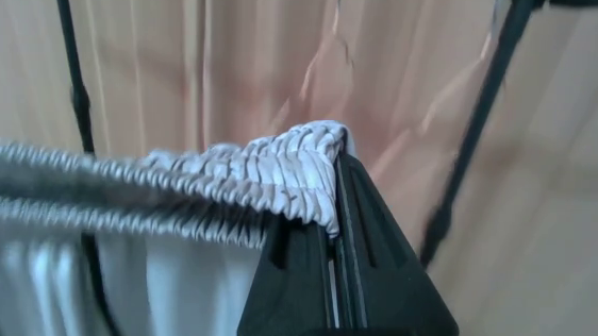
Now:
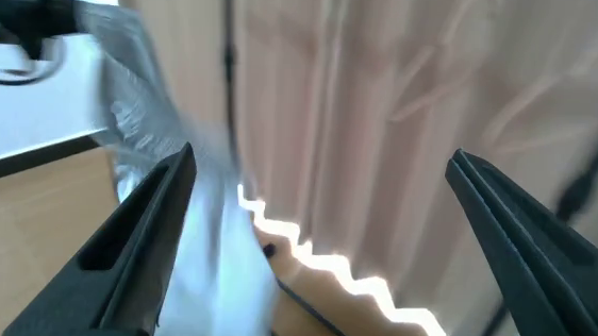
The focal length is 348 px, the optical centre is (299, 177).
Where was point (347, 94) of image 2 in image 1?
[224, 129]
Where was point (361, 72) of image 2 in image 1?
[236, 108]
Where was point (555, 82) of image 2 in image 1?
[410, 115]
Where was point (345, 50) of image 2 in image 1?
[217, 85]
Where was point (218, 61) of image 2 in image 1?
[73, 96]
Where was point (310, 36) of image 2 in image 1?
[178, 71]
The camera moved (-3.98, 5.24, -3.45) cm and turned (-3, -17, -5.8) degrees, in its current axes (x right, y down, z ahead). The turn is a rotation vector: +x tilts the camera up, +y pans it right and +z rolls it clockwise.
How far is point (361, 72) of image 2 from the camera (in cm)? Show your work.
In image 1: (236, 108)
Lens distortion: small
Without the rotation = (236, 108) rotated by (3, 17, 5.8) degrees = (348, 88)
Disparity in y = 88 - 72 = 16 px
Pixels from centre = 88 - 177 = -89 px
Depth = (focal length * move down - pixels from centre * move ahead) / disparity = (348 * 5.24 - (-89) * (-3.45)) / 16 = (1823.52 - 307.05) / 16 = 1516.47 / 16 = 94.8 cm
